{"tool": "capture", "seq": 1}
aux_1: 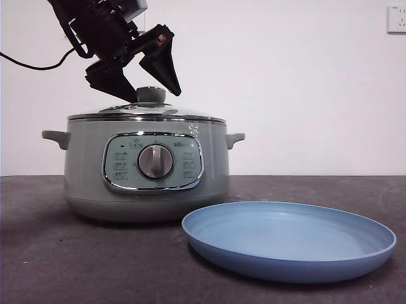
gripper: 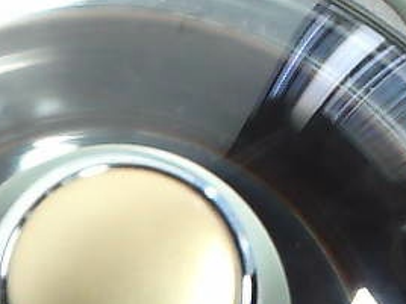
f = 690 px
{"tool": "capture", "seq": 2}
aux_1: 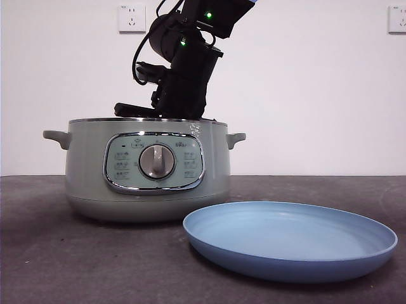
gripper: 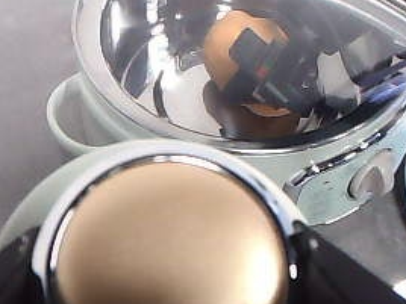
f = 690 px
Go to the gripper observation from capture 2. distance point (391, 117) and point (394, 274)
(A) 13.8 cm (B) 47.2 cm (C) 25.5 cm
A
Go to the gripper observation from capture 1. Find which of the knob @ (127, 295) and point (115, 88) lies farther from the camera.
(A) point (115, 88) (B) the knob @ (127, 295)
A
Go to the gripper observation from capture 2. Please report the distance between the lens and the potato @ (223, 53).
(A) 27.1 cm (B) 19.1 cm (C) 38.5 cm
C
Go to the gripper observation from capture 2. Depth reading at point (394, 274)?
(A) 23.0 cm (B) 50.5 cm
B
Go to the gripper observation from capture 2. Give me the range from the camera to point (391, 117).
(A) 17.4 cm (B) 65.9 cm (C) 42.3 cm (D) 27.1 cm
C
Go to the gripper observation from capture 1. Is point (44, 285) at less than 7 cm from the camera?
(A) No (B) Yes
A
